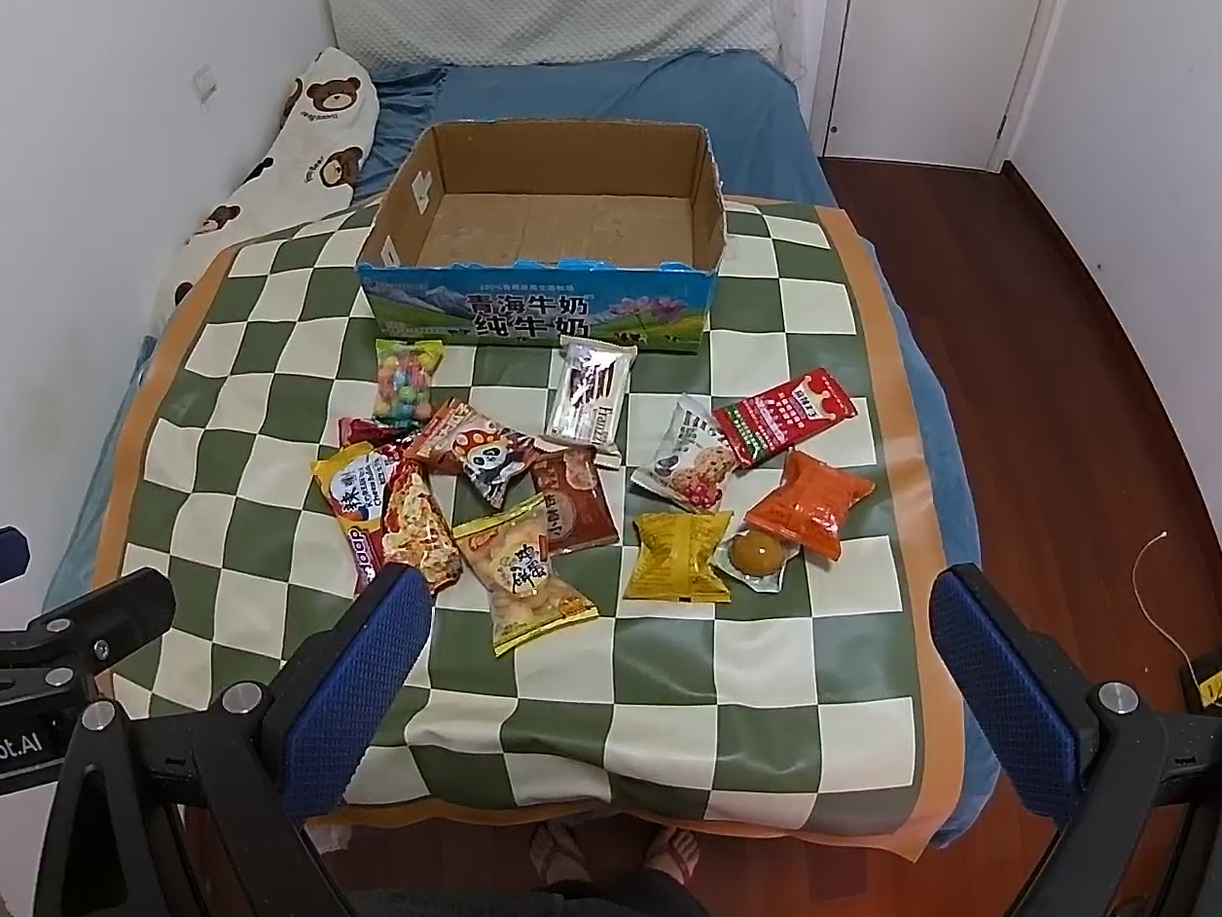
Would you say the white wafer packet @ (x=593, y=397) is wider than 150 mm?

no

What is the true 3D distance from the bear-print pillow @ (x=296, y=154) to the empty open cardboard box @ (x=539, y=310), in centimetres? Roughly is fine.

approx. 131 cm

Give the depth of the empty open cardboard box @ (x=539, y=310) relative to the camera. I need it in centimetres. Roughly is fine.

approx. 58 cm

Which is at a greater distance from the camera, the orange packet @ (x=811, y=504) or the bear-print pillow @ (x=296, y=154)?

the bear-print pillow

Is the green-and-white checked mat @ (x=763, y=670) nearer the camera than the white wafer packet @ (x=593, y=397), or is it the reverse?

the green-and-white checked mat

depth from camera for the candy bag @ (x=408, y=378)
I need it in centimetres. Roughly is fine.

approx. 59 cm

